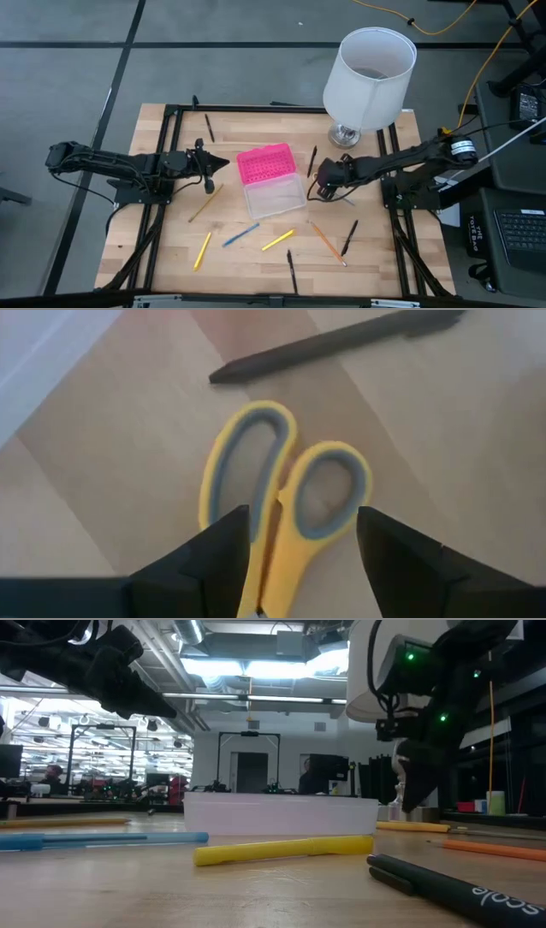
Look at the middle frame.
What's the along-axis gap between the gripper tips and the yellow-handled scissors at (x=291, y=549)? 0.5 inches.
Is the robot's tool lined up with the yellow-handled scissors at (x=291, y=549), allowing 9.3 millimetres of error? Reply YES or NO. NO
